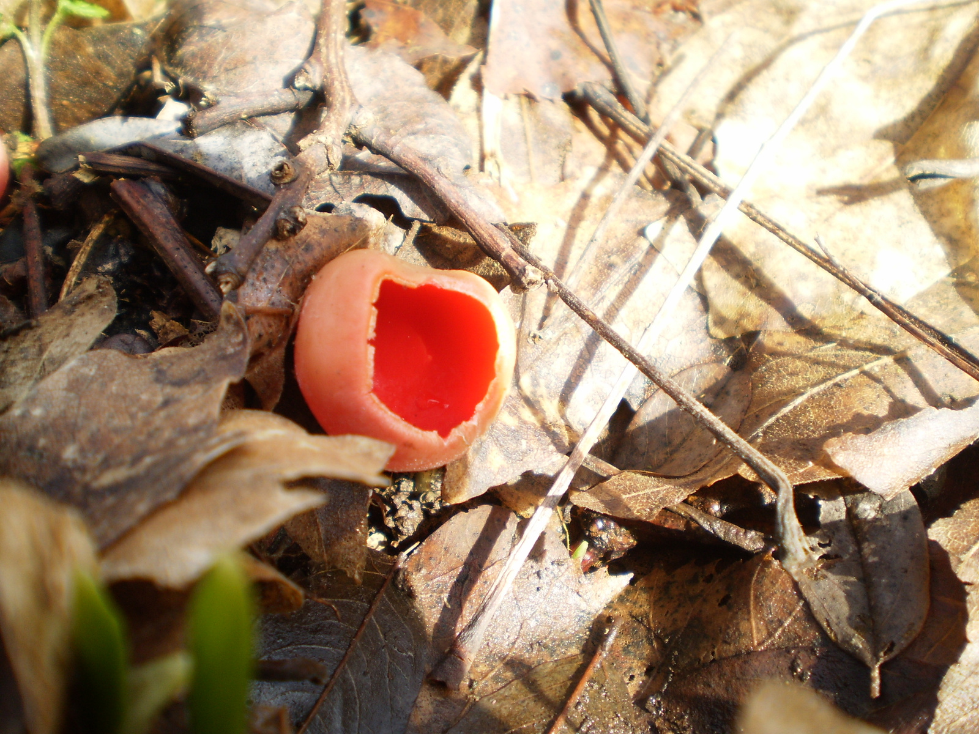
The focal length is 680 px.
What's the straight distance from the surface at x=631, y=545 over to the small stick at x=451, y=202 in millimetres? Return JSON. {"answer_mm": 56}
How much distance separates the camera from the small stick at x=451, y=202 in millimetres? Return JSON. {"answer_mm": 97}
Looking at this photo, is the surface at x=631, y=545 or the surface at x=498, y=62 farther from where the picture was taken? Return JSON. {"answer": "surface at x=498, y=62"}
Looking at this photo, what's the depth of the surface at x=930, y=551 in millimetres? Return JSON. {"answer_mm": 90}
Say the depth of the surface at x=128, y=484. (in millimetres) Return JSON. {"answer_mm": 64}
